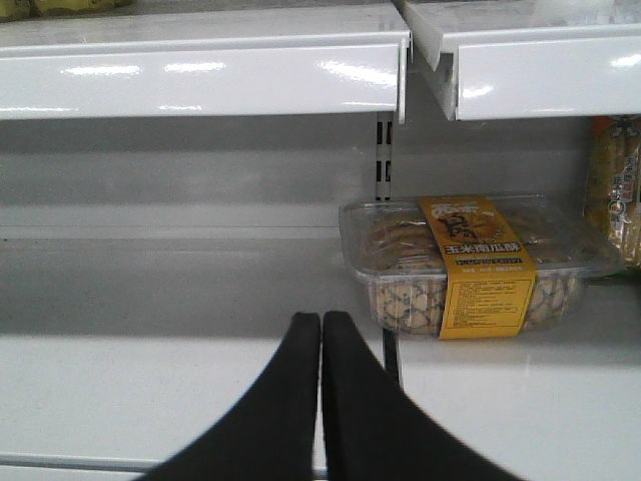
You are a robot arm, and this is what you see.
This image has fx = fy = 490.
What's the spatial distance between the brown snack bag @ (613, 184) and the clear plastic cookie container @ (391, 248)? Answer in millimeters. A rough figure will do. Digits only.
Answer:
248
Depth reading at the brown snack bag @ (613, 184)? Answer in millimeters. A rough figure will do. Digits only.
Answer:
507
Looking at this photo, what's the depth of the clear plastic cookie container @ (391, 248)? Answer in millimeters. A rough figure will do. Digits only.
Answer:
453
